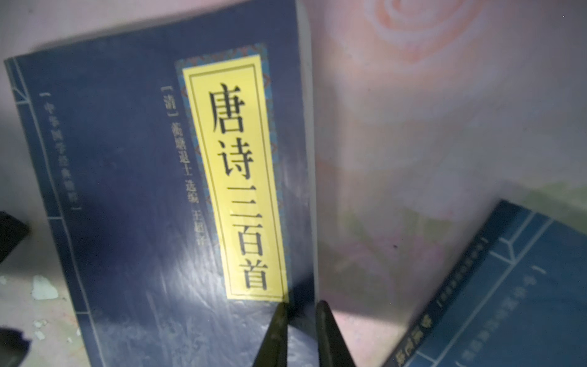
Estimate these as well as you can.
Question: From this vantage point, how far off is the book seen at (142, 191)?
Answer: 8.9 centimetres

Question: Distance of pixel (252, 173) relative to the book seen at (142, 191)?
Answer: 5.1 centimetres

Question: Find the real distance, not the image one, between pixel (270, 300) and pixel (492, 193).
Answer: 9.8 centimetres

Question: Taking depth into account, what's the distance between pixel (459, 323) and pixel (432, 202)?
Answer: 4.7 centimetres

